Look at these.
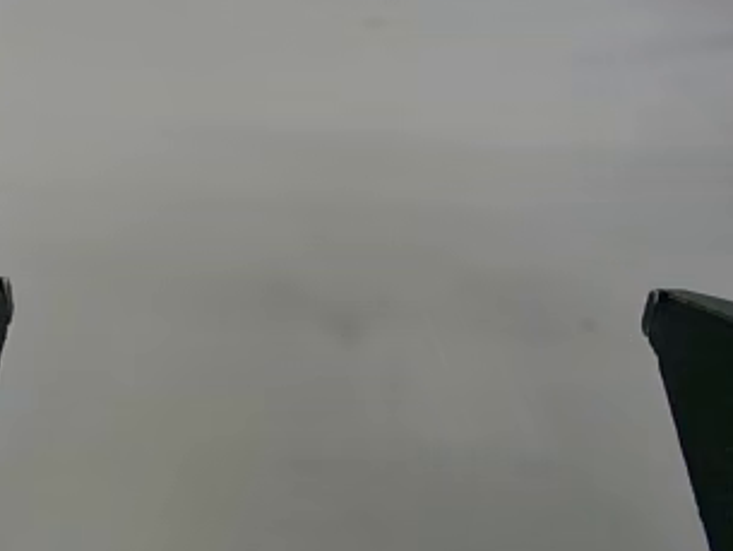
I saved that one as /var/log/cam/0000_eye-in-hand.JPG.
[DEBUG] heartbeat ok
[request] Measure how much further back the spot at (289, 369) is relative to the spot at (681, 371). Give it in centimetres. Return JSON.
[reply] {"answer_cm": 5.0}
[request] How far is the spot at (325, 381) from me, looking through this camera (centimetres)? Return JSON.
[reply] {"answer_cm": 15.0}
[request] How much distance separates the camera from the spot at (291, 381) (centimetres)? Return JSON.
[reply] {"answer_cm": 14.9}
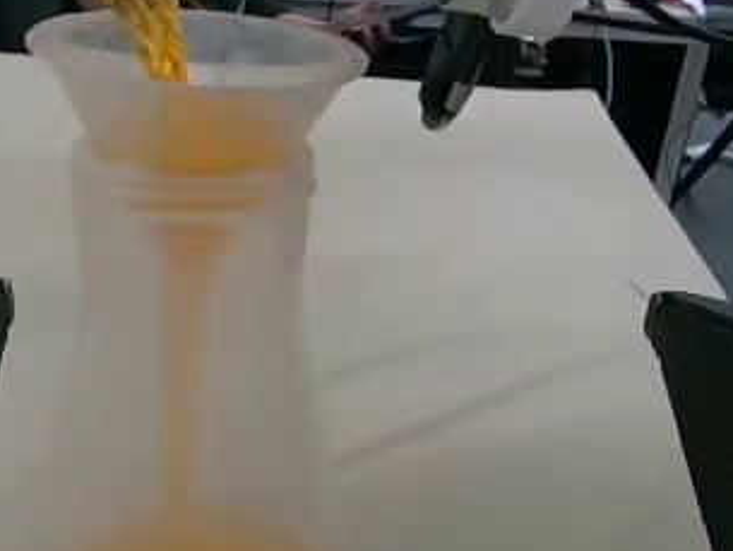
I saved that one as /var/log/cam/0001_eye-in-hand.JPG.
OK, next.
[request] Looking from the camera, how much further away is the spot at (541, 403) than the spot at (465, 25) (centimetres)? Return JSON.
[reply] {"answer_cm": 15.6}
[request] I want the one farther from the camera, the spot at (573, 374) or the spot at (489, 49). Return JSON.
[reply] {"answer": "spot at (573, 374)"}
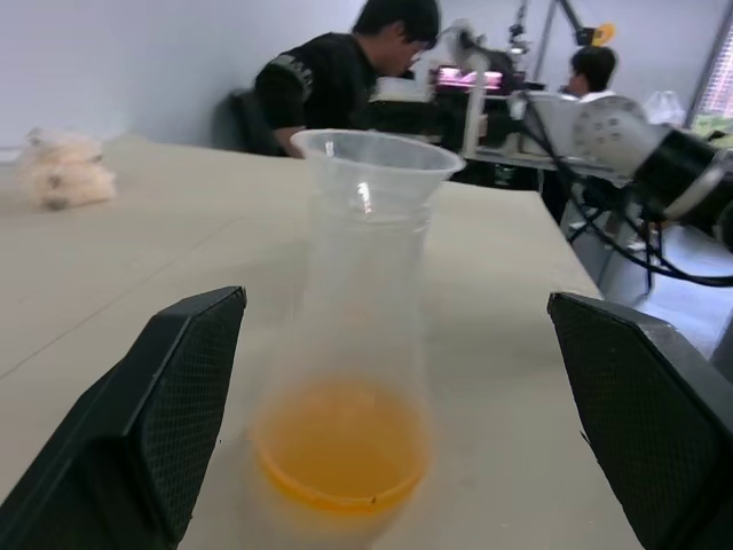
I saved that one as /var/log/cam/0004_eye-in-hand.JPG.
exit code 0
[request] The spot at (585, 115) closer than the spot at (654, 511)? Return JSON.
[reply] {"answer": false}
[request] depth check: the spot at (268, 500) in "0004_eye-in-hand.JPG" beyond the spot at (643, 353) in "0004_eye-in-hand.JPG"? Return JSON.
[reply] {"answer": true}
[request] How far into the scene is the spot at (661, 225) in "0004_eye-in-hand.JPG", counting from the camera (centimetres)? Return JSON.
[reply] {"answer_cm": 37.5}
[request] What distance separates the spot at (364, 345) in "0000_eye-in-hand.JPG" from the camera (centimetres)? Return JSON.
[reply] {"answer_cm": 15.8}
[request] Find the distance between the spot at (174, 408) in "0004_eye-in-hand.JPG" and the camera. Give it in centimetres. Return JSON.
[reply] {"answer_cm": 6.5}
